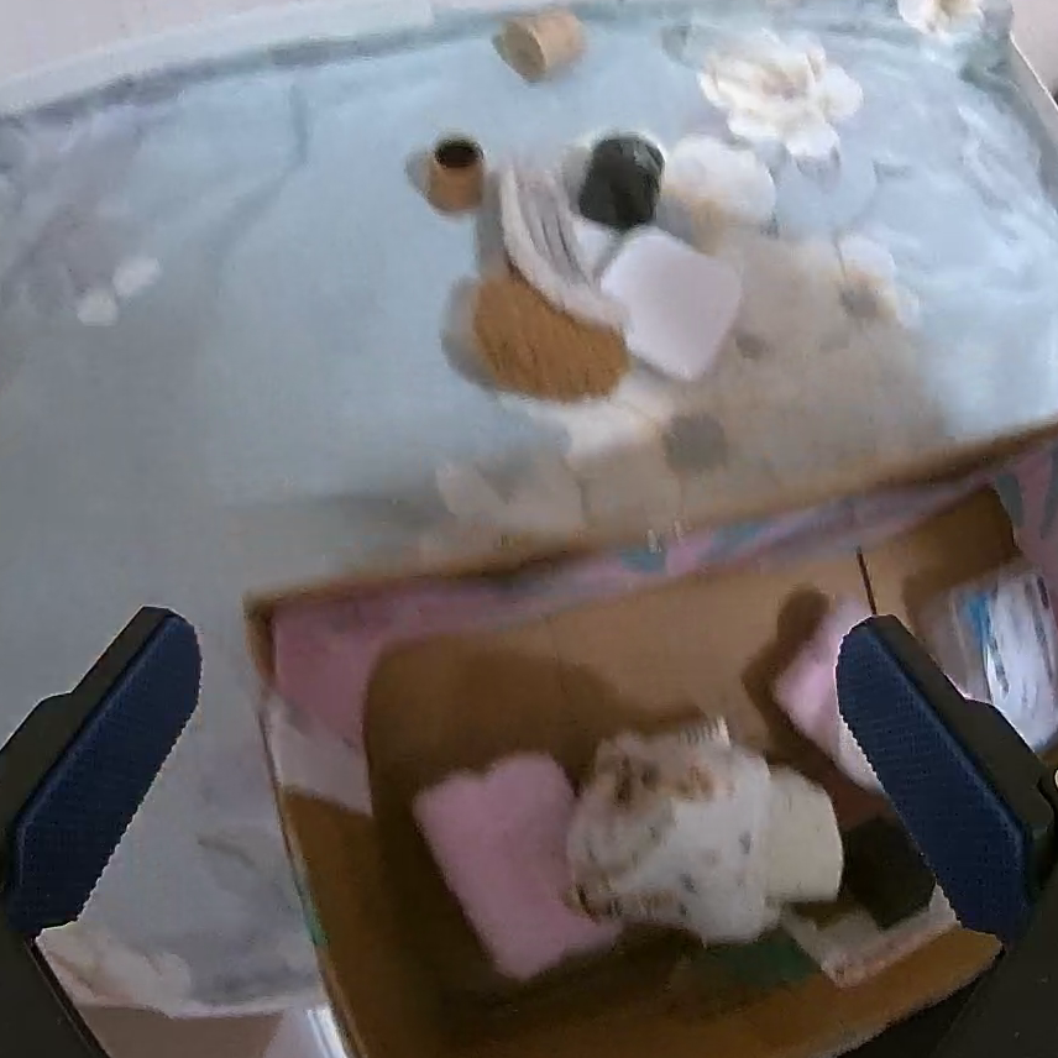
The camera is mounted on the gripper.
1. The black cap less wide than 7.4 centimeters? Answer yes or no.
Yes
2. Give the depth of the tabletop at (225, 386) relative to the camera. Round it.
About 32 centimeters
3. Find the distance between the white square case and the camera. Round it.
About 33 centimeters
